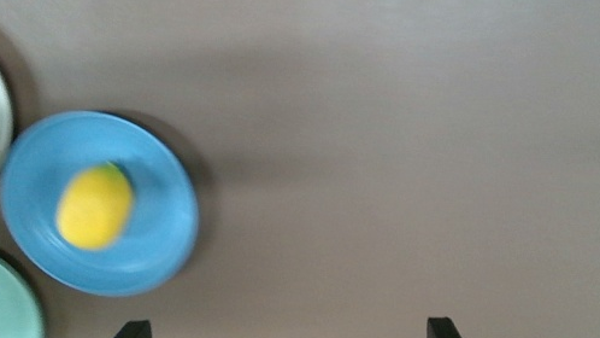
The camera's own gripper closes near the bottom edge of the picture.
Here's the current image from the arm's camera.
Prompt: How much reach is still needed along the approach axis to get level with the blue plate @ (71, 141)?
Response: 32.7 cm

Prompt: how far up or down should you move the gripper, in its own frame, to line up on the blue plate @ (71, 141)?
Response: up: 3.6 cm

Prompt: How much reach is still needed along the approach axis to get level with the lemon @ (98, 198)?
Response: 27.5 cm

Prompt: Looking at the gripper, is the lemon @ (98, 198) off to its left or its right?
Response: left

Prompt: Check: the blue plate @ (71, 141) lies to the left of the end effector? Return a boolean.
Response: true

